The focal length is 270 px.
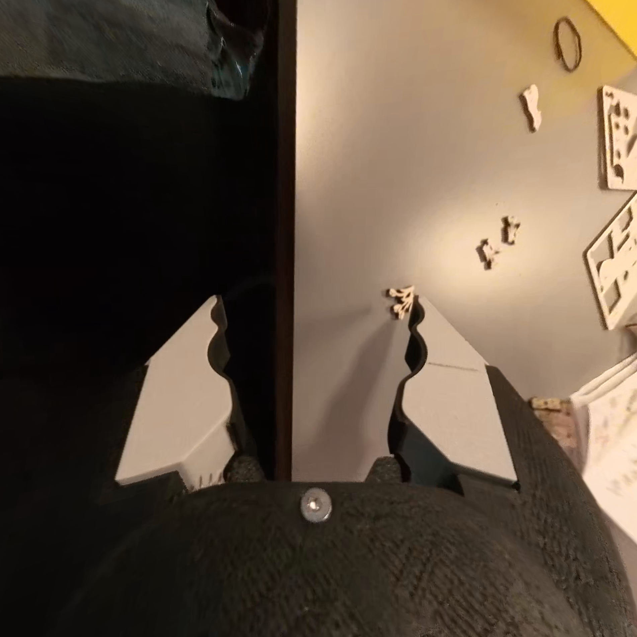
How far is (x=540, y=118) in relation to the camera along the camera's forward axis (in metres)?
0.21

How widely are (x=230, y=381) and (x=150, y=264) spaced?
0.439ft

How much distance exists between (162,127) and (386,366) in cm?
20.7

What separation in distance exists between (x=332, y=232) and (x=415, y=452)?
0.11 metres

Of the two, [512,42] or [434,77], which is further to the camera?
[512,42]

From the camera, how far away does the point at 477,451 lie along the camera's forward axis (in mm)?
63

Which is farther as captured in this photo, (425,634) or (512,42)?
(512,42)

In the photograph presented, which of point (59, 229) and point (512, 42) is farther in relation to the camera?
point (512, 42)

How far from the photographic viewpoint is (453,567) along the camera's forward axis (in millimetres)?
43

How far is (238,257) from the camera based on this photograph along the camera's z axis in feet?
0.55

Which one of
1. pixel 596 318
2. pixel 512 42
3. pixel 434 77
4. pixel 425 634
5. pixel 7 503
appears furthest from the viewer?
pixel 596 318

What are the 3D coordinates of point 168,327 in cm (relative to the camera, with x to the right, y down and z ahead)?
(-10.1, 0.6, 17.9)

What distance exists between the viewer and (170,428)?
6.8cm

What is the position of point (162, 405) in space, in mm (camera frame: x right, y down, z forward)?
(-43, 24, 74)

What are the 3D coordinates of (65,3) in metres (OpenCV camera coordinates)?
(-0.572, -0.710, 0.604)

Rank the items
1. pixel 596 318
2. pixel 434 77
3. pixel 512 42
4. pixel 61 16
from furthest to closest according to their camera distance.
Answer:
pixel 61 16 > pixel 596 318 > pixel 512 42 > pixel 434 77

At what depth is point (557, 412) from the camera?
198 millimetres

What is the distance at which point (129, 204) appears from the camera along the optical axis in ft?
0.55

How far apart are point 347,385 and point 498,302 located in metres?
0.14

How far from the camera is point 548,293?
0.752ft

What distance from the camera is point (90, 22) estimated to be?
0.62 meters

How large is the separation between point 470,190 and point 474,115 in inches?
1.98

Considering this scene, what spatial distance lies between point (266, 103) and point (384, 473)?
0.619ft
